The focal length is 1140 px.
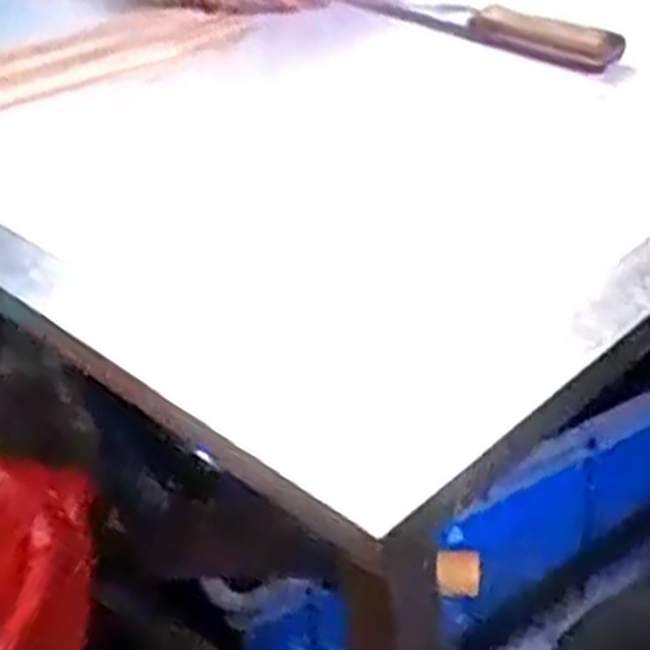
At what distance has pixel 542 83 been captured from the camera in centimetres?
79.9

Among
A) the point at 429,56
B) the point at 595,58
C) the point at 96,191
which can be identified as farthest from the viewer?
the point at 96,191

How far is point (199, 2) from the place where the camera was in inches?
35.16

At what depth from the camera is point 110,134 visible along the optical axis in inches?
36.93

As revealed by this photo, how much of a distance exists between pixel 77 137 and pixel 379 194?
0.863 ft

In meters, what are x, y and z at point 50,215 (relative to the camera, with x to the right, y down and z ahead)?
(-0.246, -0.098, 1.005)

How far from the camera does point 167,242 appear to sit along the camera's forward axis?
103.5 cm

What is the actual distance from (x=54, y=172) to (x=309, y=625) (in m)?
0.437

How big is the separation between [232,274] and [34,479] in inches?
12.02

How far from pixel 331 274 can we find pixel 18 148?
0.309m

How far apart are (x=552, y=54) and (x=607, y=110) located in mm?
59

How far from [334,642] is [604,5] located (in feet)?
1.664

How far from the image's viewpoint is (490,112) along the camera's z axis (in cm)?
86.9

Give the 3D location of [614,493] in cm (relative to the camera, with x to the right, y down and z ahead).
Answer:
(23.5, 13.7, 94.5)

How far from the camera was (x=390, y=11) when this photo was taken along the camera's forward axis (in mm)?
858

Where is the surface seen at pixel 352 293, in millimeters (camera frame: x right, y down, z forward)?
(25, -30, 1076)

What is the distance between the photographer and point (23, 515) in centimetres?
81.8

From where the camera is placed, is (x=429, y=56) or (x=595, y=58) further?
(x=429, y=56)

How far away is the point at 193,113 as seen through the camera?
3.047 feet

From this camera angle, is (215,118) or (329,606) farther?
(215,118)

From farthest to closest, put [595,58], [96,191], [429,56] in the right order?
[96,191] → [429,56] → [595,58]

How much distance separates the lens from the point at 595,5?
843 millimetres

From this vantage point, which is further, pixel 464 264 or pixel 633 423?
pixel 464 264
